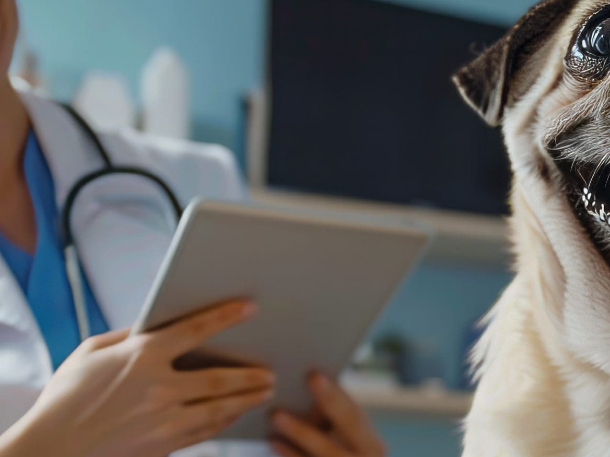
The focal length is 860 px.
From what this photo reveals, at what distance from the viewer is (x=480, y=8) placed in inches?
111

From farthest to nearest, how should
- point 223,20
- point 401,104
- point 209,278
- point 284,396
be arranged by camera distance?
point 223,20
point 401,104
point 284,396
point 209,278

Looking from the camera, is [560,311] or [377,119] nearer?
[560,311]

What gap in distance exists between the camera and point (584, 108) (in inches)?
17.7

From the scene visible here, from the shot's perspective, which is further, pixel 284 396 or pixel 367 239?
pixel 284 396

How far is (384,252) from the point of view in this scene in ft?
2.21

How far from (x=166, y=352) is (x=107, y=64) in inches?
80.0

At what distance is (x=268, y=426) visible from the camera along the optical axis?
0.85m

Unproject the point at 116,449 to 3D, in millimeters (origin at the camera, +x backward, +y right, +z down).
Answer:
(-629, -135, 159)

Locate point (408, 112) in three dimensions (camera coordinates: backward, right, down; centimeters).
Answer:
(-216, 26, -29)

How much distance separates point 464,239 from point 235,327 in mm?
1736

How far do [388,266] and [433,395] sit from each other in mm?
1664

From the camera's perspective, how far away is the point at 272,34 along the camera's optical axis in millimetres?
2258

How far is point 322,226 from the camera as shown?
61 centimetres

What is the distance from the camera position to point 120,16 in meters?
2.56

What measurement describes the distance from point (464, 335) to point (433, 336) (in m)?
0.09

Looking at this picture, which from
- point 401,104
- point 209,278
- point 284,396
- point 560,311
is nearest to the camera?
point 560,311

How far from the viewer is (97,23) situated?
8.34 feet

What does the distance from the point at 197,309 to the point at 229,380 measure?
9 cm

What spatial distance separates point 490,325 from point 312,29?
1.77m

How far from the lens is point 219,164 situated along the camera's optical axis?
3.50 feet

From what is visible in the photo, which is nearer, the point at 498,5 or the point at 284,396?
the point at 284,396

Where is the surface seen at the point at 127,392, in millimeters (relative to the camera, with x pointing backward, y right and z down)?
(-617, -124, 116)
